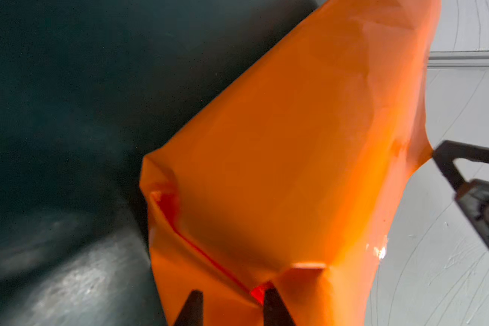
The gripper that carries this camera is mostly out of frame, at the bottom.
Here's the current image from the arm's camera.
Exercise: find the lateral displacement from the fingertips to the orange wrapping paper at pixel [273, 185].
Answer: Right by 1.3 cm
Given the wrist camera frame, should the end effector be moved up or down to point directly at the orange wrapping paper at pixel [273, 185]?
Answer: Up
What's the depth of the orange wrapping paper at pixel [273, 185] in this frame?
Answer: 8.7 cm
